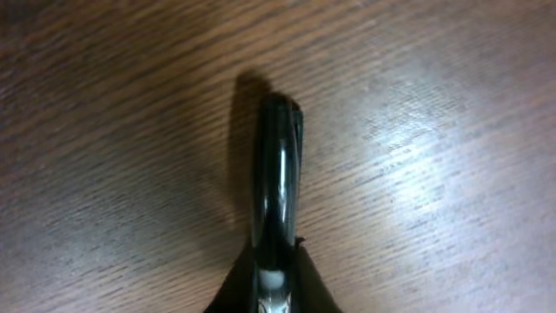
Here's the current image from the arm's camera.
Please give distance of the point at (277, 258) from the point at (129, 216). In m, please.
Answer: 0.046
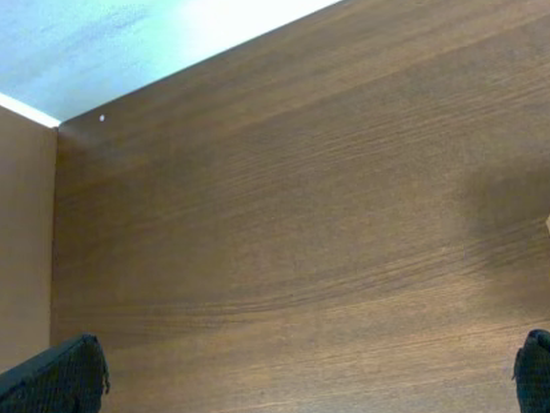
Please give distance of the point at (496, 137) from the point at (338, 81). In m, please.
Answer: 0.221
